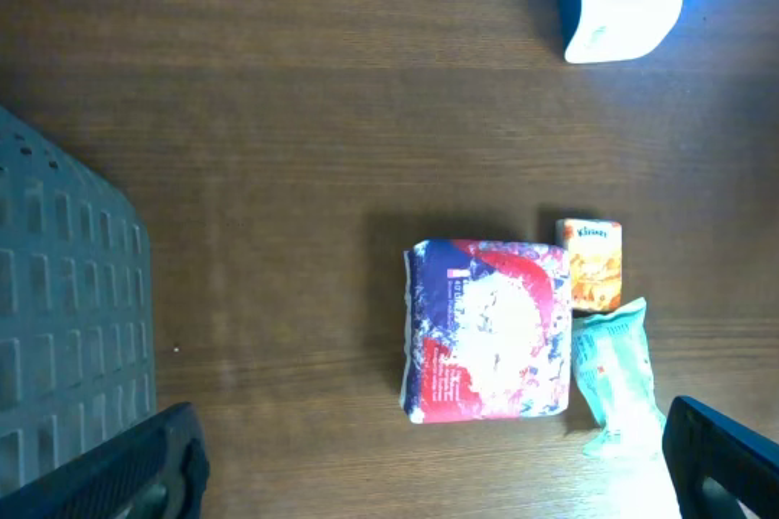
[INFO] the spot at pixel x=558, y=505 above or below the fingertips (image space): Below
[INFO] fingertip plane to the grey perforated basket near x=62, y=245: 15.7 cm
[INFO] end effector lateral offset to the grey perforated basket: Left 20.2 cm
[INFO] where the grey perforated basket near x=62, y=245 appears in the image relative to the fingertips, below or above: Above
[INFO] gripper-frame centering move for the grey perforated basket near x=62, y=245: Left 20.2 cm and down 3.1 cm
